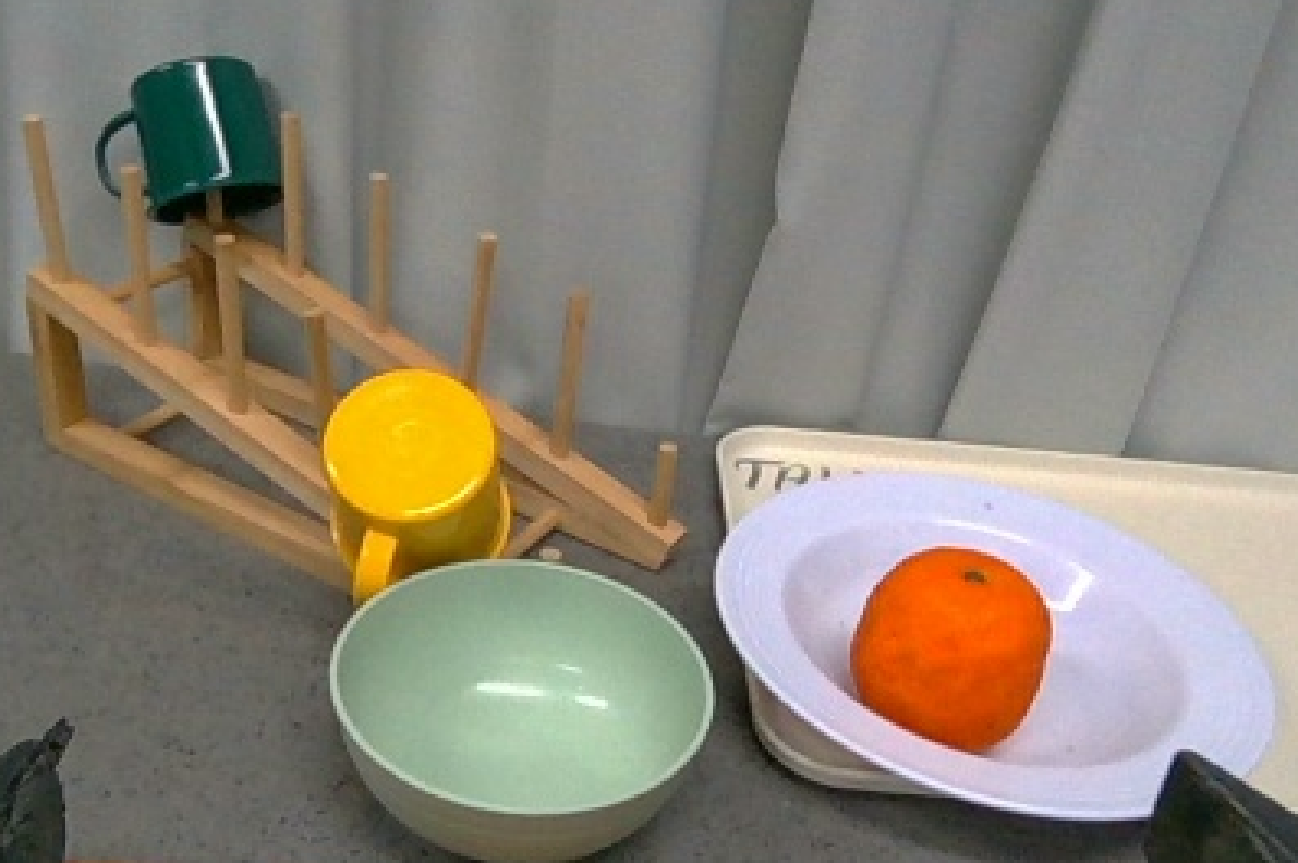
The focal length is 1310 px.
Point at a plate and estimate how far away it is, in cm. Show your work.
Position in the image: (1155, 671)
Edge pixels: (716, 563), (1274, 730)
Span in pixels = sqrt((1274 - 716)^2 + (730 - 563)^2) = 582 px
True span: about 22.8 cm
Depth = focal length * true span / span in pixels = 1310 * 22.8 / 582 = 51.3 cm
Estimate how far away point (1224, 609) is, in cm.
57.7
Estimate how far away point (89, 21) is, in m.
0.68
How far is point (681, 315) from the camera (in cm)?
70.3
